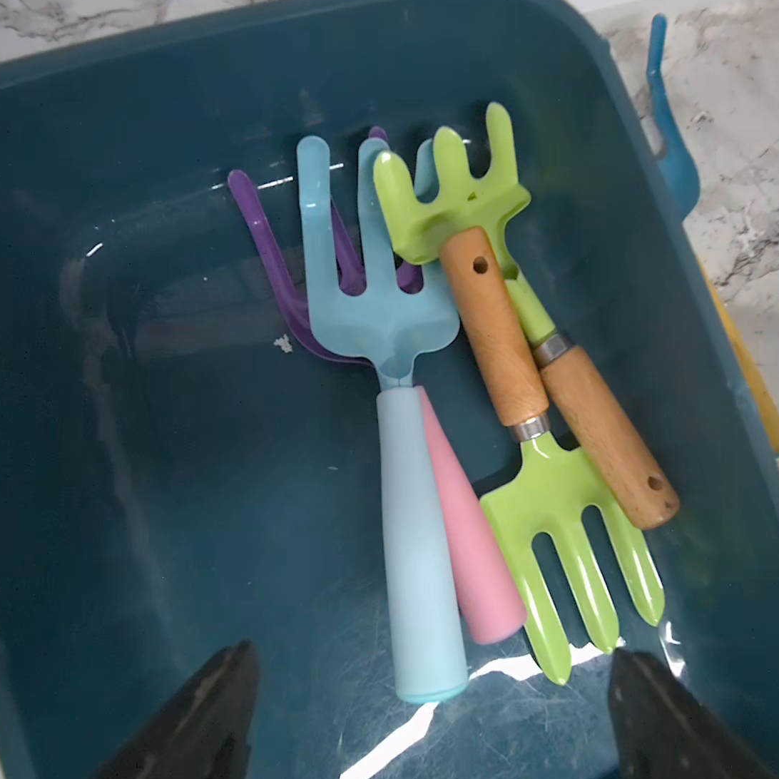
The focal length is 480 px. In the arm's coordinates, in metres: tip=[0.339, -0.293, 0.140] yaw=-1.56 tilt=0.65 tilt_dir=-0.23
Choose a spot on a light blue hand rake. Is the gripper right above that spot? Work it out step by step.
Light blue hand rake: at (406, 479)
Going straight down, the gripper lands at: (394, 589)
Error right in the picture ≈ 0.005 m
Error up in the picture ≈ 0.035 m
Picture right, in the arm's axes = (cos(yaw), sin(yaw)) = (cos(-1.56), sin(-1.56)) = (0.011, -1.000)
Picture up, in the arm's axes = (-sin(yaw), cos(yaw)) = (1.000, 0.011)
Move = error right × picture right + error up × picture up = 0.005 × (0.011, -1.000) + 0.035 × (1.000, 0.011) = (0.035, -0.005) m
Goal = tip + move = (0.339, -0.293) + (0.035, -0.005) = (0.374, -0.298) m
Length of the move = √(0.035² + (-0.005)²) = 0.035 m
Lined up (within 0.02 m)? 0.035 ≥ 0.02, so no
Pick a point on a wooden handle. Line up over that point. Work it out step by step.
Wooden handle: at (496, 329)
Going straight down, the gripper lands at: (394, 589)
Error right in the picture ≈ 0.043 m
Error up in the picture ≈ 0.093 m
Picture right, in the arm's axes = (cos(yaw), sin(yaw)) = (cos(-1.56), sin(-1.56)) = (0.011, -1.000)
Picture up, in the arm's axes = (-sin(yaw), cos(yaw)) = (1.000, 0.011)
Move = error right × picture right + error up × picture up = 0.043 × (0.011, -1.000) + 0.093 × (1.000, 0.011) = (0.093, -0.042) m
Goal = tip + move = (0.339, -0.293) + (0.093, -0.042) = (0.432, -0.335) m
Length of the move = √(0.093² + (-0.042)²) = 0.102 m
Lined up already (within 0.02 m)? 0.102 ≥ 0.02, so no
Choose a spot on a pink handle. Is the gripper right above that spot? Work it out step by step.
Pink handle: at (461, 548)
Going straight down, the gripper lands at: (394, 589)
Error right in the picture ≈ 0.026 m
Error up in the picture ≈ 0.012 m
Picture right, in the arm's axes = (cos(yaw), sin(yaw)) = (cos(-1.56), sin(-1.56)) = (0.011, -1.000)
Picture up, in the arm's axes = (-sin(yaw), cos(yaw)) = (1.000, 0.011)
Move = error right × picture right + error up × picture up = 0.026 × (0.011, -1.000) + 0.012 × (1.000, 0.011) = (0.012, -0.026) m
Goal = tip + move = (0.339, -0.293) + (0.012, -0.026) = (0.351, -0.319) m
Length of the move = √(0.012² + (-0.026)²) = 0.029 m
Lined up (within 0.02 m)? 0.029 ≥ 0.02, so no
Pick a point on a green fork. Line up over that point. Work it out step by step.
Green fork: at (571, 531)
Going straight down, the gripper lands at: (394, 589)
Error right in the picture ≈ 0.085 m
Error up in the picture ≈ 0.013 m
Picture right, in the arm's axes = (cos(yaw), sin(yaw)) = (cos(-1.56), sin(-1.56)) = (0.011, -1.000)
Picture up, in the arm's axes = (-sin(yaw), cos(yaw)) = (1.000, 0.011)
Move = error right × picture right + error up × picture up = 0.085 × (0.011, -1.000) + 0.013 × (1.000, 0.011) = (0.014, -0.085) m
Goal = tip + move = (0.339, -0.293) + (0.014, -0.085) = (0.353, -0.378) m
Length of the move = √(0.014² + (-0.085)²) = 0.086 m
Lined up already (within 0.02 m)? 0.086 ≥ 0.02, so no
